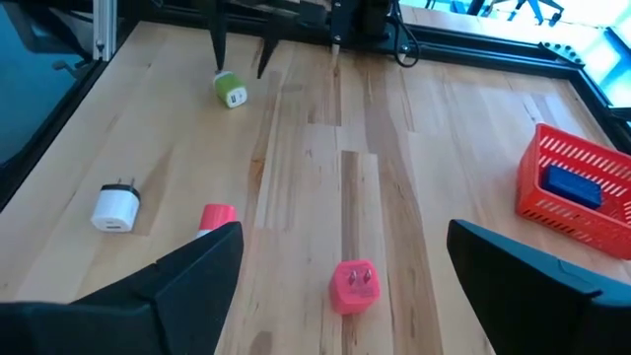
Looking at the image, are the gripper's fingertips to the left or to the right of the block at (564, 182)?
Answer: left
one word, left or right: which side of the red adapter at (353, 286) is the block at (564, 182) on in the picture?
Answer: right
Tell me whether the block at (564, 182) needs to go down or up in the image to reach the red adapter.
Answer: down
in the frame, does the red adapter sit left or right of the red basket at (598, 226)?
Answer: left
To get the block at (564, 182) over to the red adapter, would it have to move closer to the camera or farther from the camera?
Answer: closer
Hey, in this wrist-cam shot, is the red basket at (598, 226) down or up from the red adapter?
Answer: up
